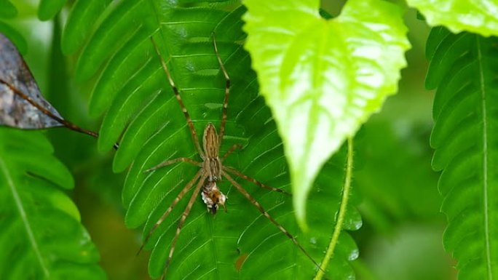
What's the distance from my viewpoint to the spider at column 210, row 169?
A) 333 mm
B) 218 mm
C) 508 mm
B
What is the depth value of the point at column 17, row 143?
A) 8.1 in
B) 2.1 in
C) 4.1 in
A
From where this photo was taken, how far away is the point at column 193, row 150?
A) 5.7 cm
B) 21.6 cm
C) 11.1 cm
B
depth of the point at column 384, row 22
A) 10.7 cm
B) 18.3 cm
B
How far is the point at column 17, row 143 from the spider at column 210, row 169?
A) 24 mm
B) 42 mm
B
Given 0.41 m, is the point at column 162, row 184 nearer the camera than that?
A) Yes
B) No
A
